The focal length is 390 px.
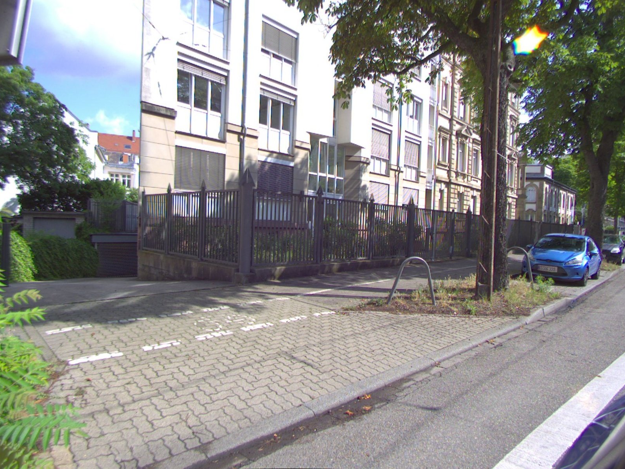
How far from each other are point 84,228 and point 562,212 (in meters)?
61.2

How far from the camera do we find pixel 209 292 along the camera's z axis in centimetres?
730

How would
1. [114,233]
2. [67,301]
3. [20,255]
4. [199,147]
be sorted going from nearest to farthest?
[67,301]
[20,255]
[199,147]
[114,233]

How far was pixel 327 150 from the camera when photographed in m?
20.3

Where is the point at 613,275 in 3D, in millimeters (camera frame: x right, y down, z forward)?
(10961, 1438, 14760)

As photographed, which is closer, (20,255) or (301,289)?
(301,289)

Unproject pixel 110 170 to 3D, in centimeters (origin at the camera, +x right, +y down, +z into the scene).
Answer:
(-2557, -774, 4765)

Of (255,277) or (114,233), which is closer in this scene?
(255,277)

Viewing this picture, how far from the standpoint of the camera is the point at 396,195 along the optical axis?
960 inches

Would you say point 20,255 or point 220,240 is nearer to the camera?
point 220,240

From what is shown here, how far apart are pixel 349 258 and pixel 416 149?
671 inches

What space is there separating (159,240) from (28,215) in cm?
1716

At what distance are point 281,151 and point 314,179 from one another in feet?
16.9

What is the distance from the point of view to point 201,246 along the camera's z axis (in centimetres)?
990

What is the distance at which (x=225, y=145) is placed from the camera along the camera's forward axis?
49.0 ft

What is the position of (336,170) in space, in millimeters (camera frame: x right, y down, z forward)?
(1279, -3277, 20820)

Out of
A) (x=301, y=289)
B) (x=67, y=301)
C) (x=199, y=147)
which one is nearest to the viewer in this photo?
(x=67, y=301)

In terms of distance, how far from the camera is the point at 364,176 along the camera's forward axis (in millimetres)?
21797

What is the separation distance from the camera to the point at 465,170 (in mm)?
31717

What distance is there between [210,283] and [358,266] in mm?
4764

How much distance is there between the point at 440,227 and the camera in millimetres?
15724

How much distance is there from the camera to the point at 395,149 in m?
23.9

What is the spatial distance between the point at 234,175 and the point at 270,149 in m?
2.34
